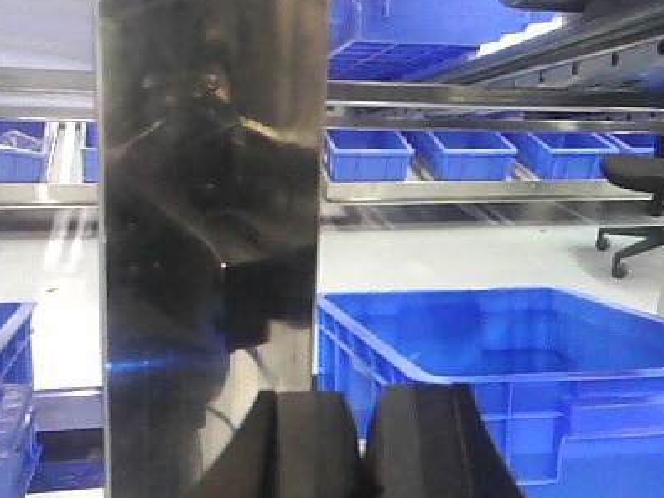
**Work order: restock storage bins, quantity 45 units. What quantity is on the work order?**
45 units

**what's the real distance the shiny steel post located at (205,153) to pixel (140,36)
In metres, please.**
0.032 meters

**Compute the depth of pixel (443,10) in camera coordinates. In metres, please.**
0.569 meters

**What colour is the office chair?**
Black

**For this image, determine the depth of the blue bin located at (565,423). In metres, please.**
0.593 meters

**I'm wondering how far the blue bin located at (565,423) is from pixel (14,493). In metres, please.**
0.390 meters

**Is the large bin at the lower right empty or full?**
The large bin at the lower right looks empty.

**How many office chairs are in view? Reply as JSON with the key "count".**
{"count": 1}

